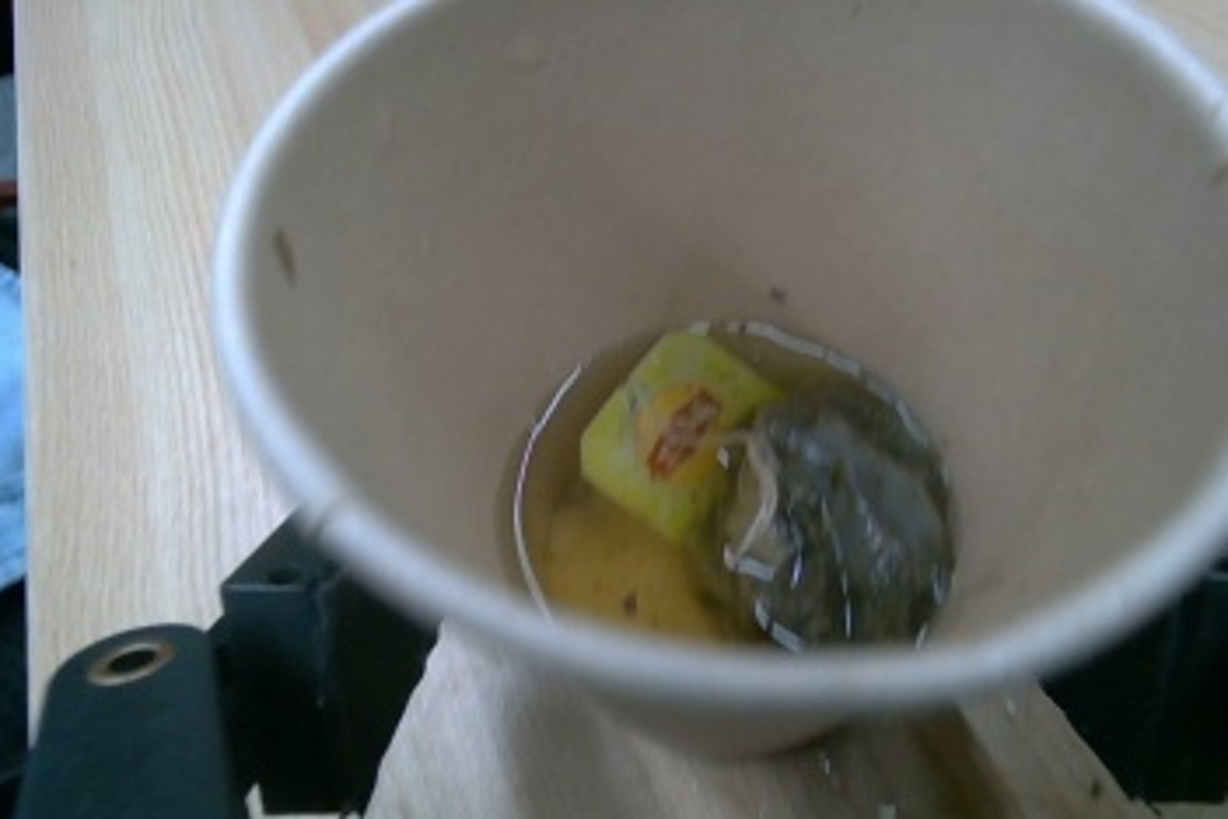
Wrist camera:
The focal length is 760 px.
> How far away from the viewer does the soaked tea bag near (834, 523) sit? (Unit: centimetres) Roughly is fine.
approximately 9 cm
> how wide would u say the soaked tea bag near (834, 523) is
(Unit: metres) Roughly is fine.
approximately 0.03 m
